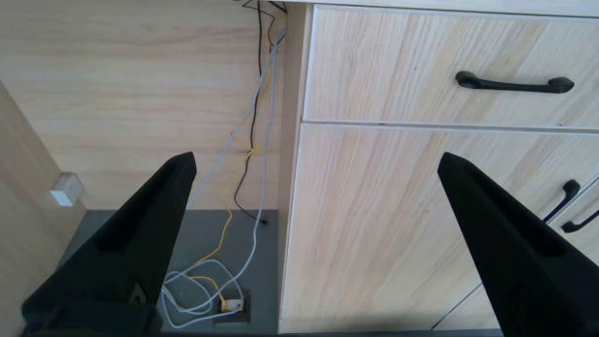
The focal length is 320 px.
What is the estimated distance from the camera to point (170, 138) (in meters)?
0.994

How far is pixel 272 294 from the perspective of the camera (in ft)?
3.400

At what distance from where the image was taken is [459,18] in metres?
0.302

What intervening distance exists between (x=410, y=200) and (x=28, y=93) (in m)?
0.999

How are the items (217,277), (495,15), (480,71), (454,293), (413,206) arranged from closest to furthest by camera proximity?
(495,15), (480,71), (413,206), (454,293), (217,277)

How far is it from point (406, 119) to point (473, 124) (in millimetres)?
81

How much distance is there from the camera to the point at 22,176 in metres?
0.913

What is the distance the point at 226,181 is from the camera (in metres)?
1.125

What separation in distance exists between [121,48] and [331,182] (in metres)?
0.668

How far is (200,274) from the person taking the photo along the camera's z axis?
1.068 meters

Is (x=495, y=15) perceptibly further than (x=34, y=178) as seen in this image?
No

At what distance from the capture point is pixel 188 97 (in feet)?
2.937

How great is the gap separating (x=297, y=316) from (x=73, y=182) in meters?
0.838

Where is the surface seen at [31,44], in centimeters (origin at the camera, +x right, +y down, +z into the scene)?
(-63.6, -29.4, 79.3)

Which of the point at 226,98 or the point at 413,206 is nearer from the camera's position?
the point at 413,206

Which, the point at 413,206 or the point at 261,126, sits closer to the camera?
the point at 413,206

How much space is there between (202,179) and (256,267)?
1.150ft

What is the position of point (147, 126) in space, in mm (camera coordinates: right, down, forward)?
(-442, -118, 964)

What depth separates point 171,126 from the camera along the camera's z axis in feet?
3.165

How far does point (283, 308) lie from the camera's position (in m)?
0.756

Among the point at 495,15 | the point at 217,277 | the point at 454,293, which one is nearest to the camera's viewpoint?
the point at 495,15

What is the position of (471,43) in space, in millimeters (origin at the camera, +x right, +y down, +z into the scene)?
(164, -118, 319)

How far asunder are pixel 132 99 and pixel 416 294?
862 millimetres
